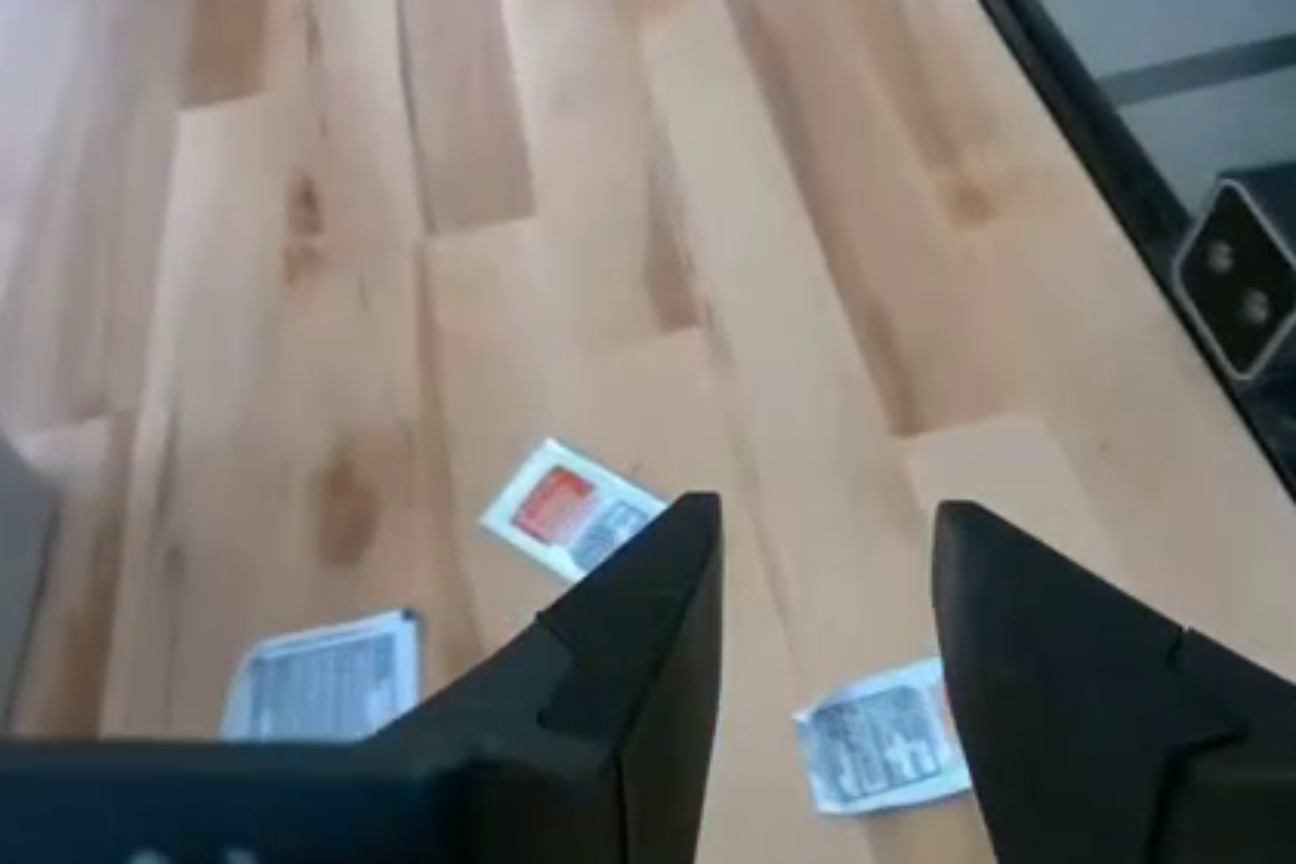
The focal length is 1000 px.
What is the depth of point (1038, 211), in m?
0.33
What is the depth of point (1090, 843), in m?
0.07
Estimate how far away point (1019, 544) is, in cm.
9.3
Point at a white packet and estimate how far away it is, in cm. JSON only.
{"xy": [880, 739], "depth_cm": 23.8}
